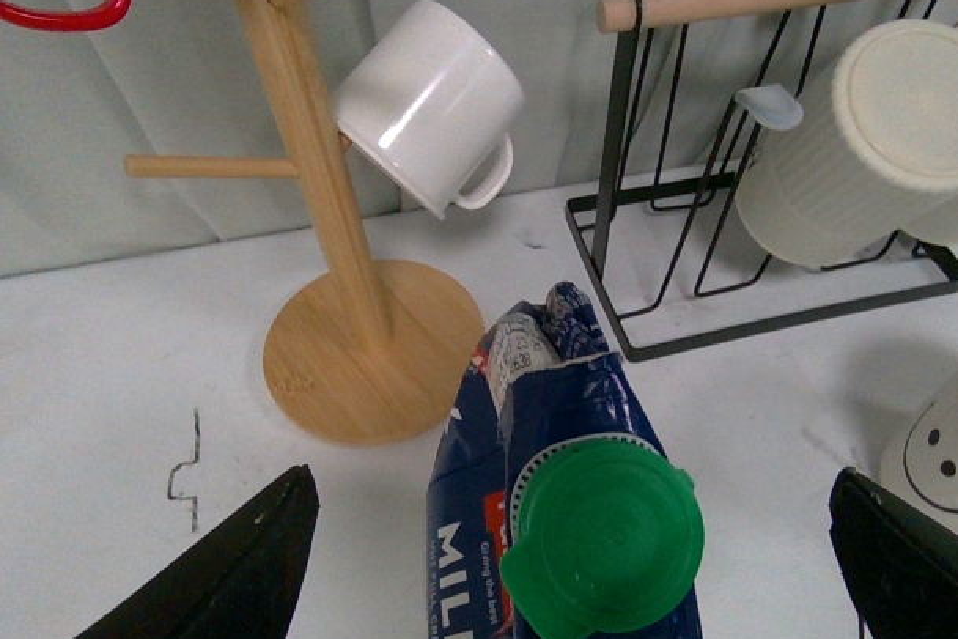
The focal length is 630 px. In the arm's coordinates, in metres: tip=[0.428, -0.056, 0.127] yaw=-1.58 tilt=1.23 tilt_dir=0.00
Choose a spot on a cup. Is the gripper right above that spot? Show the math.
Cup: at (428, 106)
Going straight down, the gripper lands at: (558, 472)
Offset right in the picture ≈ -0.041 m
Offset up in the picture ≈ 0.184 m
Picture right, in the arm's axes = (cos(yaw), sin(yaw)) = (cos(-1.58), sin(-1.58)) = (-0.009, -1.000)
Picture up, in the arm's axes = (-sin(yaw), cos(yaw)) = (1.000, -0.009)
Move = offset right × picture right + offset up × picture up = -0.041 × (-0.009, -1.000) + 0.184 × (1.000, -0.009) = (0.184, 0.039) m
New position = tip + move = (0.428, -0.056) + (0.184, 0.039) = (0.612, -0.017) m
Length of the move = √(0.184² + 0.039²) = 0.188 m
Lined up (within 0.02 m)? 0.188 ≥ 0.02, so no
